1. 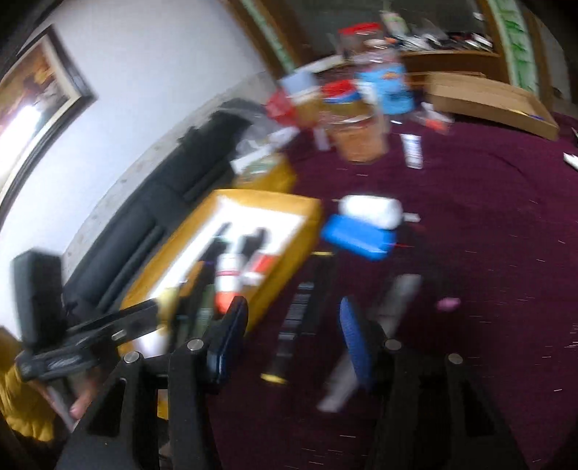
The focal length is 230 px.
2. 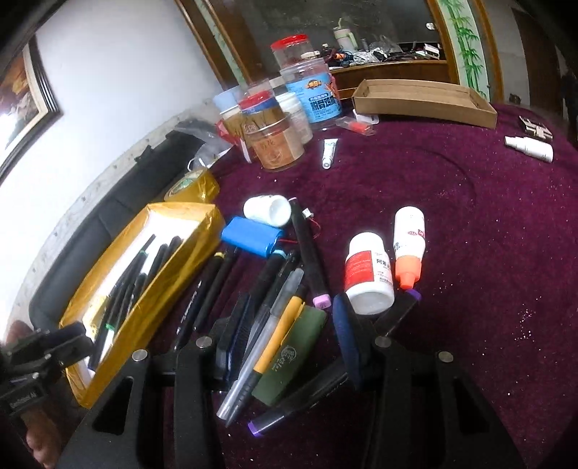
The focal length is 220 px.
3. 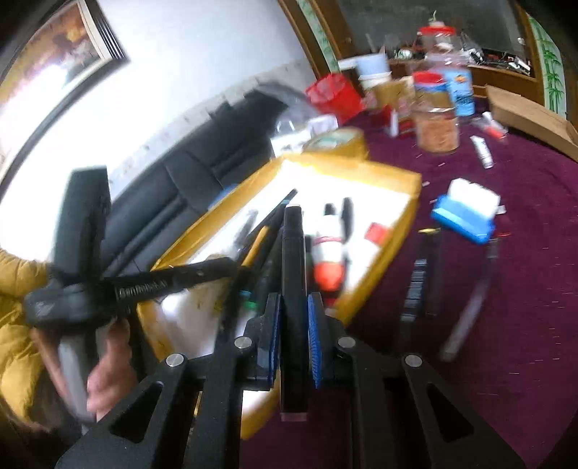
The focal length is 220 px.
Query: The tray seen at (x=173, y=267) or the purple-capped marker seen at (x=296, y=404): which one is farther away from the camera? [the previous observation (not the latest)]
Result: the tray
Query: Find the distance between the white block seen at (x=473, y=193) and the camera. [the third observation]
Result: approximately 17.3 centimeters
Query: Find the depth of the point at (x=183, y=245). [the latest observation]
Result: approximately 28.2 centimeters
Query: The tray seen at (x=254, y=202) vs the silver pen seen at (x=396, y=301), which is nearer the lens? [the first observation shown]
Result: the silver pen
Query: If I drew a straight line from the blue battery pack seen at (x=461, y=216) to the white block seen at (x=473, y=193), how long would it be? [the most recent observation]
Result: approximately 3.4 centimeters
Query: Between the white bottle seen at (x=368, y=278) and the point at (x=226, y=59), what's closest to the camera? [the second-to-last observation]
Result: the white bottle seen at (x=368, y=278)
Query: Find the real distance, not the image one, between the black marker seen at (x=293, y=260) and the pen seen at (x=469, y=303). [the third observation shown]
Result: approximately 15.8 centimeters
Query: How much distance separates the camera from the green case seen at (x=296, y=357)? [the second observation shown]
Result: approximately 13.6 centimeters
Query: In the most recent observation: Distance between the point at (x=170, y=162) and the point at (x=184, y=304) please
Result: approximately 99.9 centimeters
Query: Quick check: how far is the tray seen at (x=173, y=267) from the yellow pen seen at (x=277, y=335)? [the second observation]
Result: approximately 14.4 centimeters
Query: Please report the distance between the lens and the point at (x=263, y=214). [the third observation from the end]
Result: approximately 35.3 centimeters
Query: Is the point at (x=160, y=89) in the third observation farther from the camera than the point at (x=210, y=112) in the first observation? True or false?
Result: false
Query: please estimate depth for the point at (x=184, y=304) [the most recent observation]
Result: approximately 24.8 centimeters
